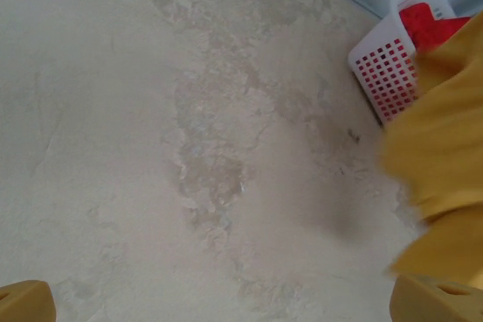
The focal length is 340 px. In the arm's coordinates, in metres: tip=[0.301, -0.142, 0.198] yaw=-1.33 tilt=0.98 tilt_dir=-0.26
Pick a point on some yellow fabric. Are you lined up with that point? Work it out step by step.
Yellow fabric: pixel (441, 145)
Going straight down, the gripper lands at: (62, 293)
Gap right in the picture ≈ 0.274 m
Gap up in the picture ≈ 0.131 m
Picture right, in the arm's axes = (cos(yaw), sin(yaw)) = (cos(-1.33), sin(-1.33)) = (0.238, -0.971)
Picture up, in the arm's axes = (-sin(yaw), cos(yaw)) = (0.971, 0.238)
Move = gap right × picture right + gap up × picture up = 0.274 × (0.238, -0.971) + 0.131 × (0.971, 0.238) = (0.192, -0.235) m
Target = tip + move = (0.301, -0.142) + (0.192, -0.235) = (0.493, -0.377) m
Length of the move = √(0.192² + (-0.235)²) = 0.303 m
Lined up (within 0.02 m)? 0.303 ≥ 0.02, so no
